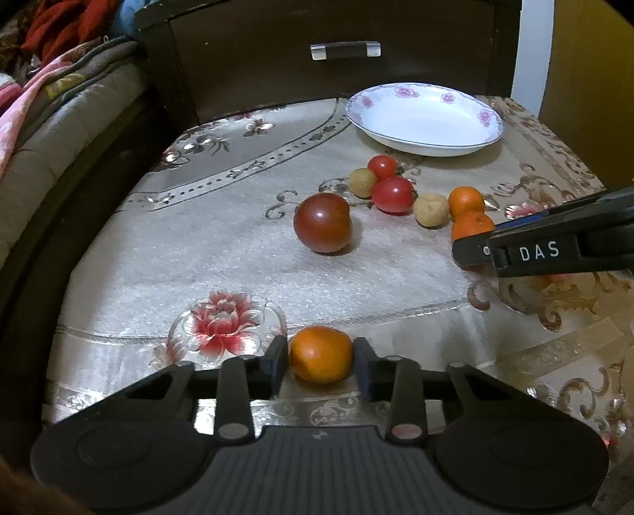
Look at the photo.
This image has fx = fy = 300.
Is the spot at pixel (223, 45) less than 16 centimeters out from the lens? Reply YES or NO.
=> NO
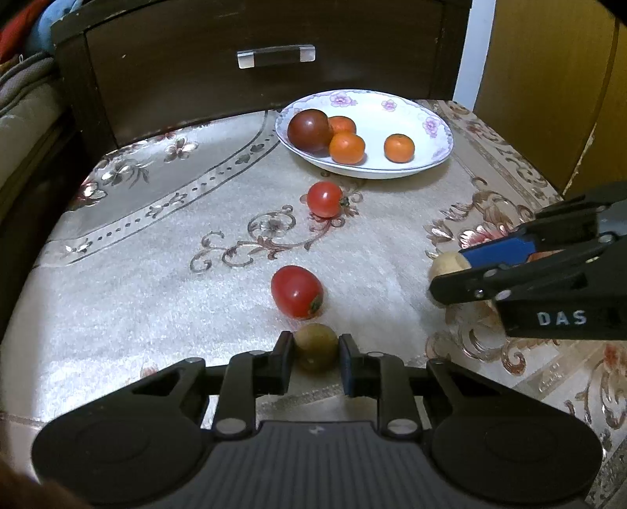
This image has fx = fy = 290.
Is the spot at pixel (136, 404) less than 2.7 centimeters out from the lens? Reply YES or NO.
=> NO
